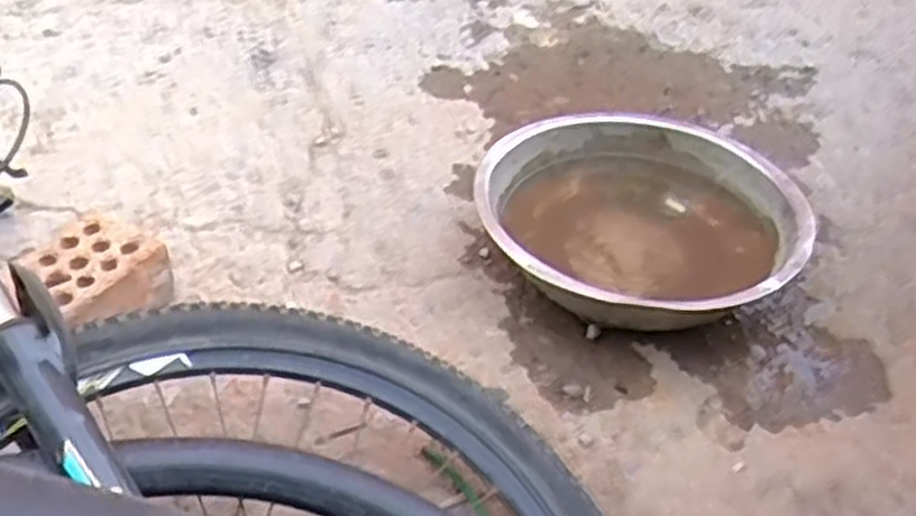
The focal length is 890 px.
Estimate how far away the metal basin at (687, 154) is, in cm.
102.3
